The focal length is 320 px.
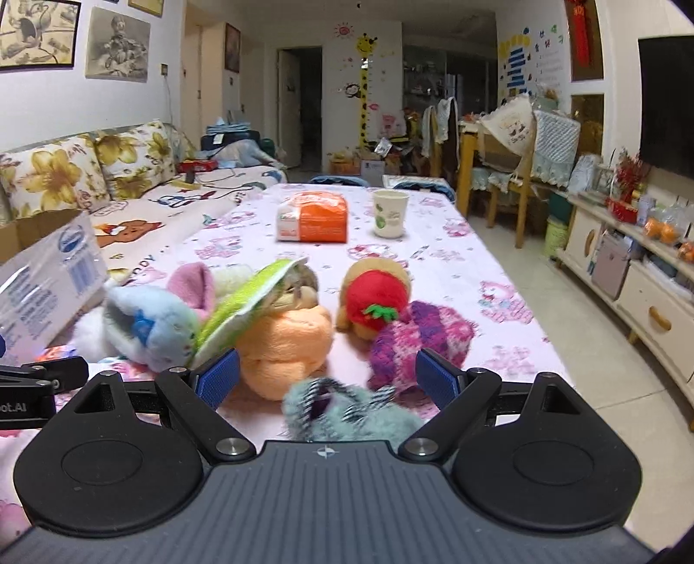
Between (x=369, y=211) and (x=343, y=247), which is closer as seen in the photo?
(x=343, y=247)

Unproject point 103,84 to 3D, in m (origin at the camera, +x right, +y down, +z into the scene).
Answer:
(-1.161, -0.967, 1.129)

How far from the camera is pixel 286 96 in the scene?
3.73 meters

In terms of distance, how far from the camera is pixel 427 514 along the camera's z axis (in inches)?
1.49

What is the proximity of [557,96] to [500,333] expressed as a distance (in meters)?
2.25

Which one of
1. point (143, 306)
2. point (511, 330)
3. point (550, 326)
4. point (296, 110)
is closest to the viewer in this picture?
point (143, 306)

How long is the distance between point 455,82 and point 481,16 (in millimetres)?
1336

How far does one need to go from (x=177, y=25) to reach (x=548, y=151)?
2.49m

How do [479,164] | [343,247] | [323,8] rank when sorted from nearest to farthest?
[343,247], [479,164], [323,8]

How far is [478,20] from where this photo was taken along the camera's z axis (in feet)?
8.03

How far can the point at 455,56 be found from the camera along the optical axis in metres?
3.49

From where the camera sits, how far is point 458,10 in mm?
2335

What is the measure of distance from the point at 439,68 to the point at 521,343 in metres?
4.59

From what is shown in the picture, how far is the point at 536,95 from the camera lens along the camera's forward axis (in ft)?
5.54

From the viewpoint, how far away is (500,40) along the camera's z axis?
2206 mm

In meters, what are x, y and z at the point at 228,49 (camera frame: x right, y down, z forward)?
(-0.936, -2.078, 2.361)

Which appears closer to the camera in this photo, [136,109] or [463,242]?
[463,242]

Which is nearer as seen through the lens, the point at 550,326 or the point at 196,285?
the point at 196,285

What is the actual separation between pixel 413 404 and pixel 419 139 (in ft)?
12.79

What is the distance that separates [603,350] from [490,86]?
4.13 meters

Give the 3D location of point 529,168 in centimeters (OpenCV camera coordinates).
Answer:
(110.6, -58.3, 148.1)

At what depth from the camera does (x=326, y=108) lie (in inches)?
141.59

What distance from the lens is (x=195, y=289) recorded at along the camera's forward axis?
23.9 cm
